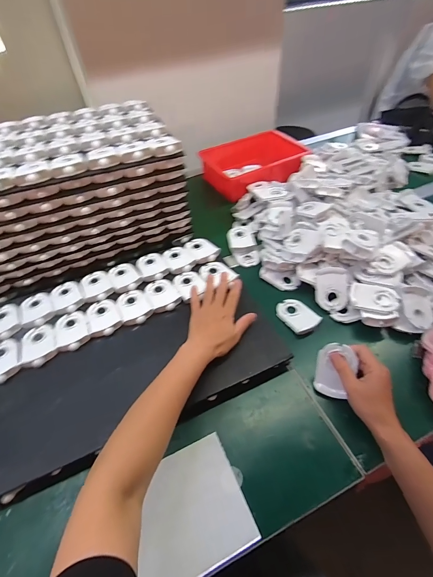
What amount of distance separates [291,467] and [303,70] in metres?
1.536

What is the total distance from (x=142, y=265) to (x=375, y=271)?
490mm

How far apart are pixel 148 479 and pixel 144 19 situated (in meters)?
1.355

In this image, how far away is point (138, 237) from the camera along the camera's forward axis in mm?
700

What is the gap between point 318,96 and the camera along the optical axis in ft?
4.253

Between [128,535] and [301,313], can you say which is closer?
[128,535]

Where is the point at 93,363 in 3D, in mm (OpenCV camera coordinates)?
(-214, 130, 506)

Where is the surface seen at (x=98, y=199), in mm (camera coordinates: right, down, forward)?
(-231, -173, 570)

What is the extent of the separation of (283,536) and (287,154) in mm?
987

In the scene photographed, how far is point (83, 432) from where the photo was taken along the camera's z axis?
44.1 centimetres

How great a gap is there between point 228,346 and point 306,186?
0.454m

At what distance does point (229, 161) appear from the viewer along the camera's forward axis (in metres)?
0.962

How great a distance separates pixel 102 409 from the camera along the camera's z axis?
46.4 cm

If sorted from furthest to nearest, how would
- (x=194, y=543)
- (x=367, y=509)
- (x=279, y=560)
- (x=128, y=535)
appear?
1. (x=367, y=509)
2. (x=279, y=560)
3. (x=194, y=543)
4. (x=128, y=535)

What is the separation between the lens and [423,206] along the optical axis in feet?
2.480

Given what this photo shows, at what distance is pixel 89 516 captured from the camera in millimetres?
261

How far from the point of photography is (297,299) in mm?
605

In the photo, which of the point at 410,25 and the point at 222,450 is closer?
the point at 222,450

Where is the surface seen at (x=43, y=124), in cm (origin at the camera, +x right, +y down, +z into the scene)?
(-40.1, -38.1, 67.5)

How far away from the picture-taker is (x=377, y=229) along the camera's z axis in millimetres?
625

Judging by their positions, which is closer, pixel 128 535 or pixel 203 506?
pixel 128 535

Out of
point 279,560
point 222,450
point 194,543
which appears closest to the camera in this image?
point 194,543

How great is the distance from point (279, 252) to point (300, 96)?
3.639 ft
